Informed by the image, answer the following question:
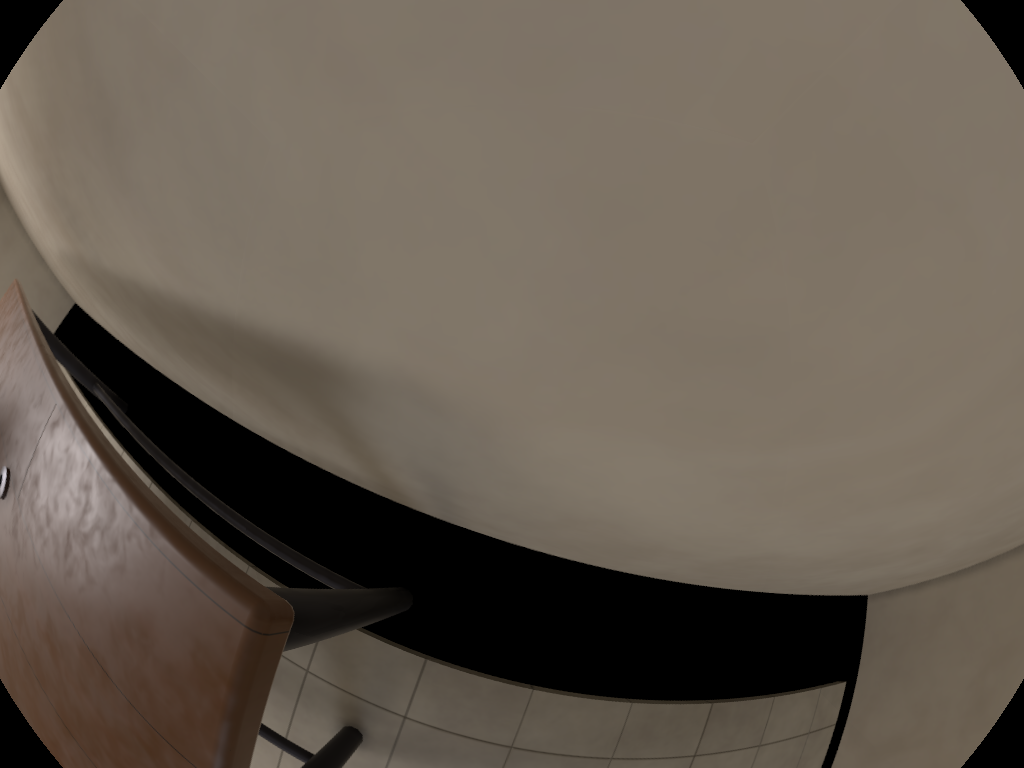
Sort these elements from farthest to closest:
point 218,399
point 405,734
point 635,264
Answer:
point 218,399 → point 405,734 → point 635,264

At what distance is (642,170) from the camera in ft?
0.35

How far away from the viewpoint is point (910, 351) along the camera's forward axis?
104mm

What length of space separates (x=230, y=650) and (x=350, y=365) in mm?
257

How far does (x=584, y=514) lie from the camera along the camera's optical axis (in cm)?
47.7

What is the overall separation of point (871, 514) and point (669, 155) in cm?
47.1

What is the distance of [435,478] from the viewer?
551 millimetres

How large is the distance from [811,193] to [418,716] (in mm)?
1160

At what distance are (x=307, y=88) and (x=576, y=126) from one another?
0.12 m

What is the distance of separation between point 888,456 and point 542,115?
0.34m

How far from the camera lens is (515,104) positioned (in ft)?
0.33

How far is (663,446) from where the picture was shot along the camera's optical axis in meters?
0.26

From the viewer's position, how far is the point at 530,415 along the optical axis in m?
0.28

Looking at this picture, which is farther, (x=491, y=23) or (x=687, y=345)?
(x=687, y=345)

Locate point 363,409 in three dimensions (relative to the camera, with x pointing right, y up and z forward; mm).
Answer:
(-175, -30, 394)

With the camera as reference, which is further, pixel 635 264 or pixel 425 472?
pixel 425 472

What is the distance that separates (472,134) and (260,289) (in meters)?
0.24

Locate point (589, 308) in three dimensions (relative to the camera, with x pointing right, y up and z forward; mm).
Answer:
(39, 38, 172)

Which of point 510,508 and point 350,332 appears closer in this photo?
point 350,332

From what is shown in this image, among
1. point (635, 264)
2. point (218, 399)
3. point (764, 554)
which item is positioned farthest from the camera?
point (218, 399)

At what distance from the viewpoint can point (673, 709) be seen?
0.67 metres

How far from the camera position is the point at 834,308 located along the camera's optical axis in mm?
115

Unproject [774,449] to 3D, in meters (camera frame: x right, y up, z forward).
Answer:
(0.199, -0.050, 0.216)
